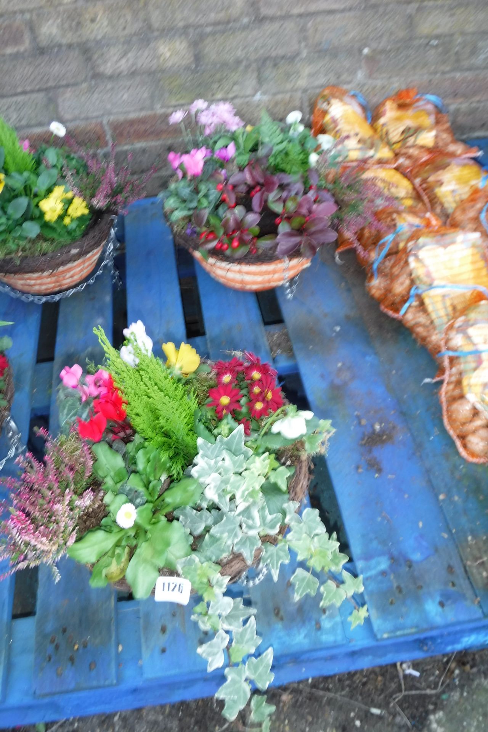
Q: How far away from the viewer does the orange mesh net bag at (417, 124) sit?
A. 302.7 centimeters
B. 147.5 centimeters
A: B
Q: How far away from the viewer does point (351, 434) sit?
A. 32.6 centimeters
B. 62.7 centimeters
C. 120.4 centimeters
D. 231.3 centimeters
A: C
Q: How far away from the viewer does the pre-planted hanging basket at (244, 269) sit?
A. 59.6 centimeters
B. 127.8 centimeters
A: B
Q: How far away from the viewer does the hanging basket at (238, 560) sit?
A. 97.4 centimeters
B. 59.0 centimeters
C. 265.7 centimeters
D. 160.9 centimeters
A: A
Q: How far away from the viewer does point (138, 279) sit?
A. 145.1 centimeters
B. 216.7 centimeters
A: A
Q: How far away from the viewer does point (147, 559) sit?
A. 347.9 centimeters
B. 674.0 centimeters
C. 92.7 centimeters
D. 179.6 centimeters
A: C
